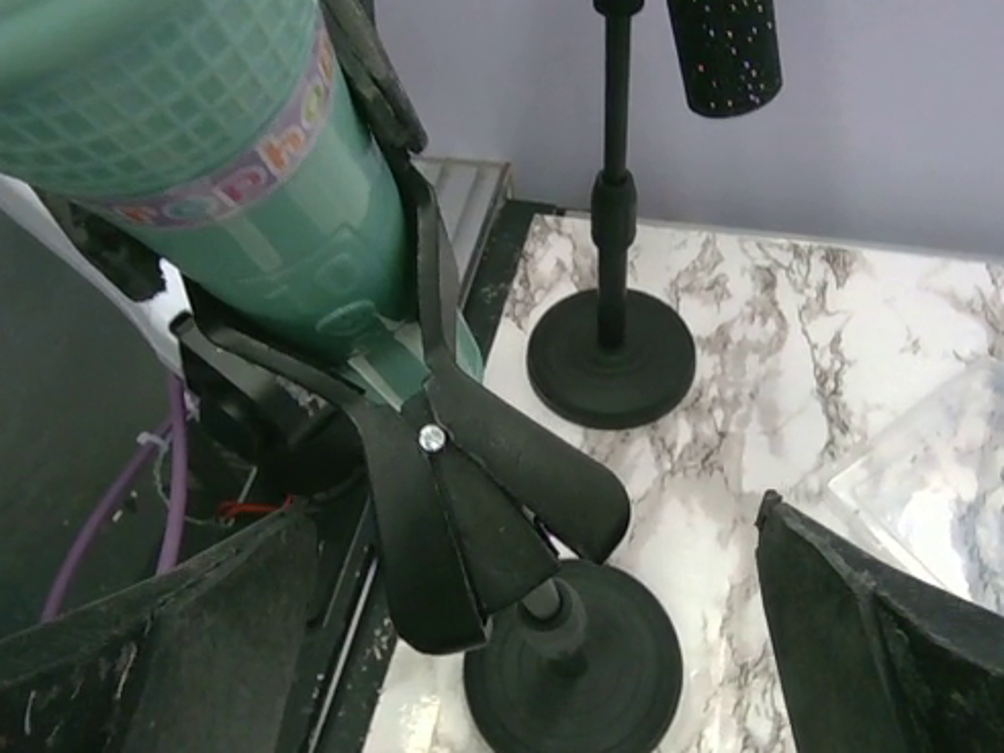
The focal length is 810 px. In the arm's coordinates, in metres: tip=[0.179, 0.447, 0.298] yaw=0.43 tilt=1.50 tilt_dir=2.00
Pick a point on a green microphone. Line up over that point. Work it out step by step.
Green microphone: at (131, 66)
Spot straight below the gripper: (535, 523)
Gap right in the picture ≈ -0.028 m
Gap up in the picture ≈ -0.010 m, ignoring height (the point only appears above the landing spot because of the viewpoint)
Picture right, in the arm's axes = (cos(yaw), sin(yaw)) = (cos(0.43), sin(0.43)) = (0.909, 0.417)
Picture up, in the arm's axes = (-sin(yaw), cos(yaw)) = (-0.417, 0.909)
Move = gap right · picture right + gap up · picture up = -0.028 · (0.909, 0.417) + (-0.010) · (-0.417, 0.909) = (-0.021, -0.021) m
Goal = tip + move = (0.179, 0.447) + (-0.021, -0.021) = (0.158, 0.426) m
Length of the move = √((-0.021)² + (-0.021)²) = 0.030 m
Lined up before moving (within 0.02 m)? 0.030 ≥ 0.02, so no
